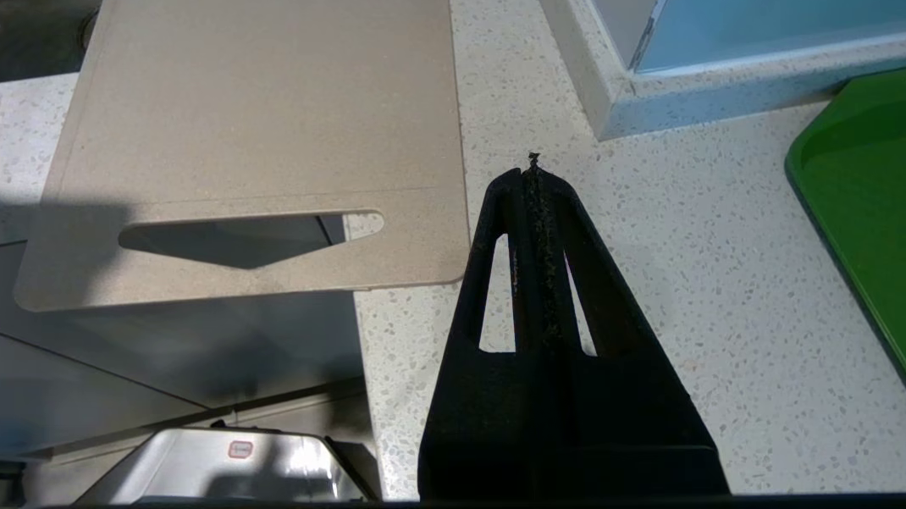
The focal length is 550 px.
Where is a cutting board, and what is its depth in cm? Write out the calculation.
Position in the image: (262, 109)
Edge pixels: (70, 106), (453, 79)
Size in pixels = sqrt((453 - 70)^2 + (106 - 79)^2) = 384 px
Actual size ≈ 25.8 cm
Distance from the camera = focal length * actual size / size in pixels = 550 * 25.8 / 384 = 37.0 cm
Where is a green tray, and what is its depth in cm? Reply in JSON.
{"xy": [902, 158], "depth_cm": 36.7}
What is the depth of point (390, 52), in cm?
39.1
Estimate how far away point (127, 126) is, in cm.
35.6
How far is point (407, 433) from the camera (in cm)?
27.8
